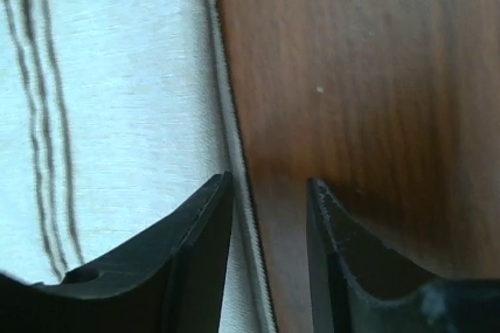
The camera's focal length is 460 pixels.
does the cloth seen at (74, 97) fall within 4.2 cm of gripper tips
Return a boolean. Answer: False
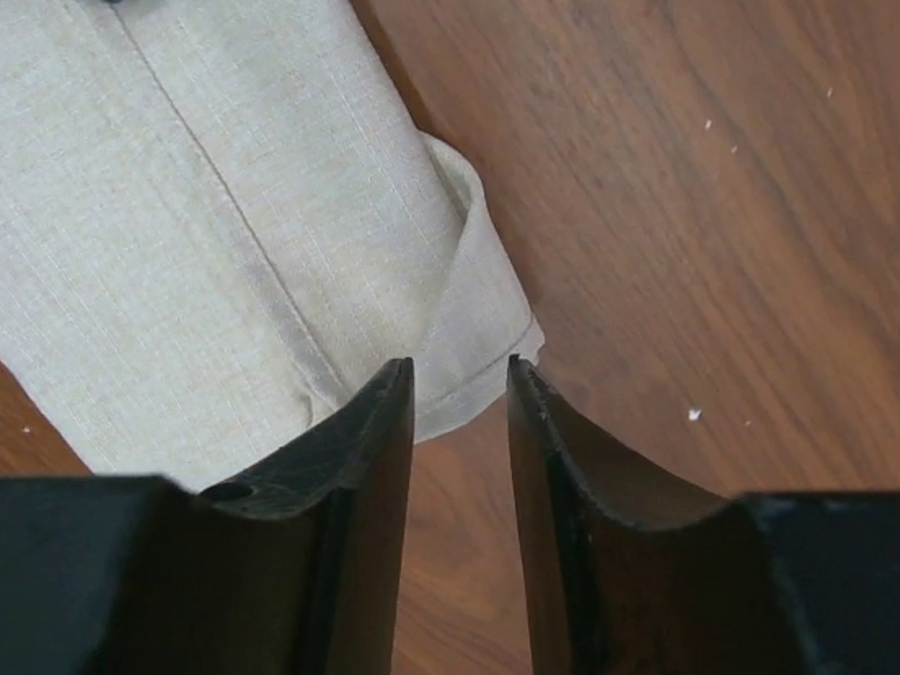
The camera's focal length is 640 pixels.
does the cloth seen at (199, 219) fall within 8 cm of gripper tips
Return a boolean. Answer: False
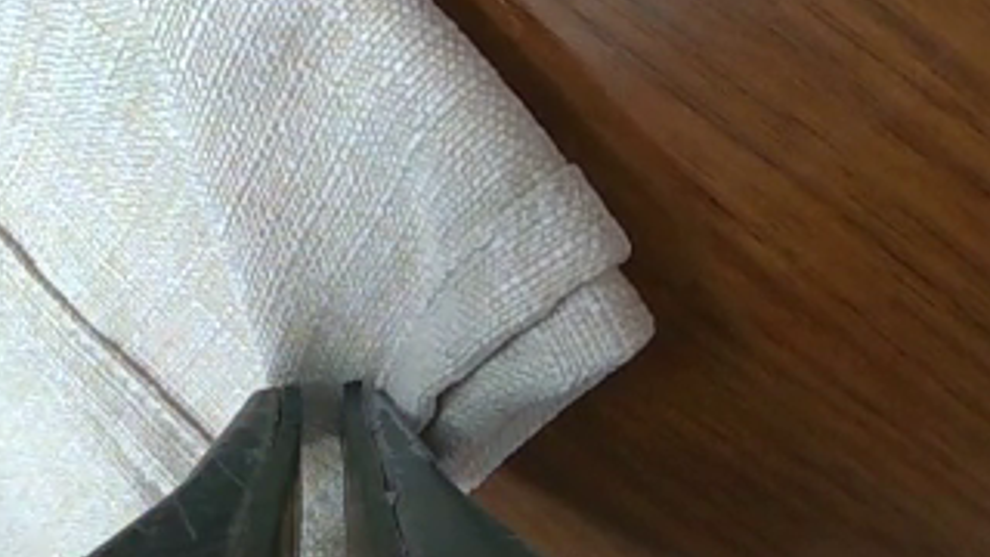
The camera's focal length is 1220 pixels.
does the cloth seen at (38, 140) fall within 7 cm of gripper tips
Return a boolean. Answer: True
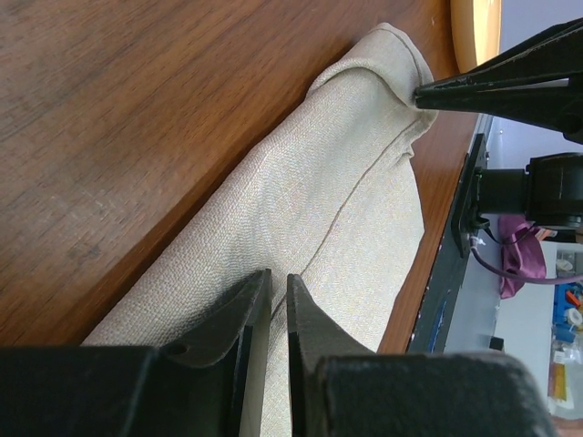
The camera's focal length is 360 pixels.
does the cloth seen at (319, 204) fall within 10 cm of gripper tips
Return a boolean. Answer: True
